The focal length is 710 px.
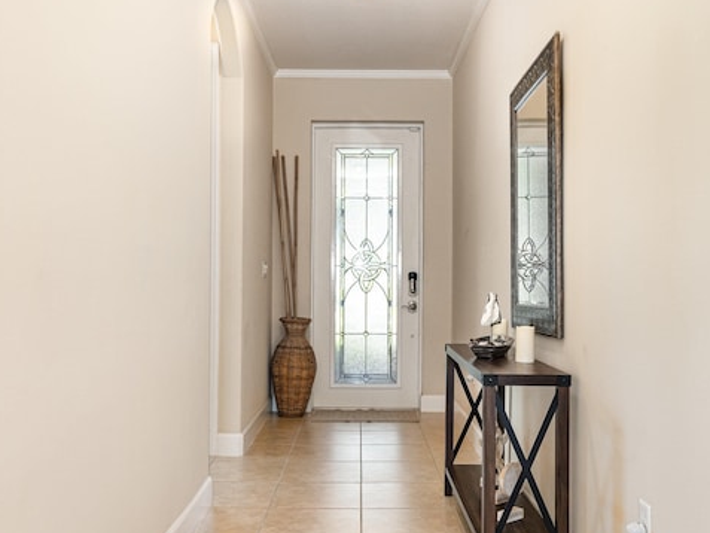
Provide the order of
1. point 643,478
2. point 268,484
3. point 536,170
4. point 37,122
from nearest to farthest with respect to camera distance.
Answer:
point 37,122 < point 643,478 < point 536,170 < point 268,484

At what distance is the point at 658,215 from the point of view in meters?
1.73

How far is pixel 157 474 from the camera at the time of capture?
239 centimetres

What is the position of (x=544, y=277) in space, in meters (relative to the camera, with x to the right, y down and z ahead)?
(0.72, 0.04, 2.72)

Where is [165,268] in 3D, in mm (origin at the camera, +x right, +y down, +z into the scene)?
(-661, 8, 2501)

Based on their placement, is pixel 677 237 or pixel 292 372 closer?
pixel 677 237

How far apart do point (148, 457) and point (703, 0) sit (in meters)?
1.99

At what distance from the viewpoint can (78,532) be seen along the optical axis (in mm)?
1712

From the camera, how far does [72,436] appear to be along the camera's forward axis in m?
1.67

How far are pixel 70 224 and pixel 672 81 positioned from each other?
1433 millimetres

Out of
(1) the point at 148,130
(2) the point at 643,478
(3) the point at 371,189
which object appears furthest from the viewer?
(3) the point at 371,189

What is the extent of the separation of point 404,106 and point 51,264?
4416 mm

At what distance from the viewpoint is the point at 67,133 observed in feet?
5.34

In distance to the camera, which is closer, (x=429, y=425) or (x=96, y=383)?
(x=96, y=383)

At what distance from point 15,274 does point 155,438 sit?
1131mm

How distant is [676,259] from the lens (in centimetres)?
163

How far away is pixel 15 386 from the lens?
4.60 feet

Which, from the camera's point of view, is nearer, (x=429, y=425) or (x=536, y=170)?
(x=536, y=170)

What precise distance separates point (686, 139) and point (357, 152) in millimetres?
4234

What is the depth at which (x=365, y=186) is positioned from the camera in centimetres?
570

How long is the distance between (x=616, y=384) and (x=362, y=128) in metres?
4.01

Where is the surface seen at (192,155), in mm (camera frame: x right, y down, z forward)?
(-656, -448, 2897)

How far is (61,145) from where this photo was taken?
5.23ft
